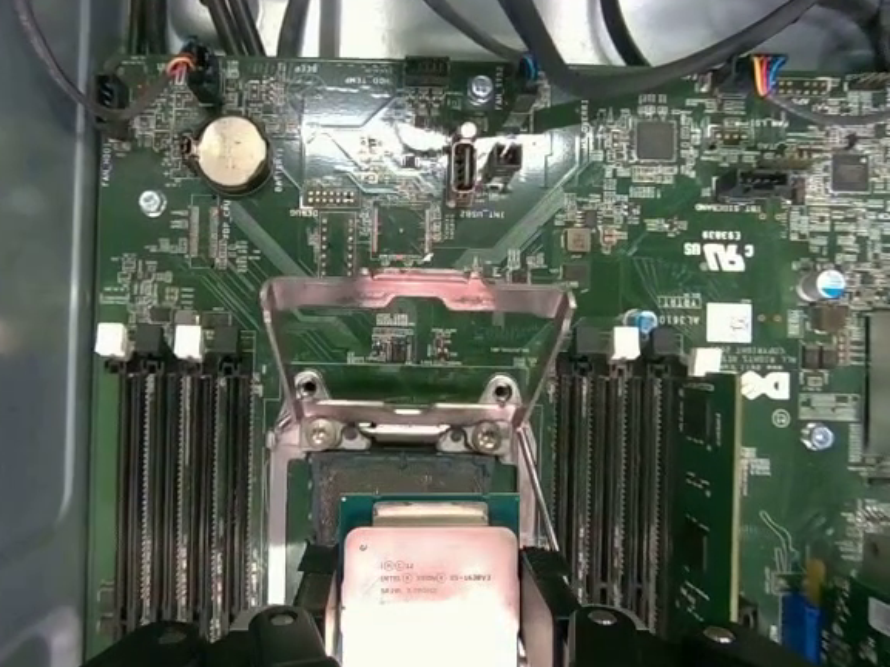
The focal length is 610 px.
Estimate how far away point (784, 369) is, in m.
0.178
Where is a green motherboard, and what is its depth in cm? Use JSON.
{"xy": [713, 474], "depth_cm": 15.3}
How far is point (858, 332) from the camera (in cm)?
17.8
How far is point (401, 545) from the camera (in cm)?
14.7
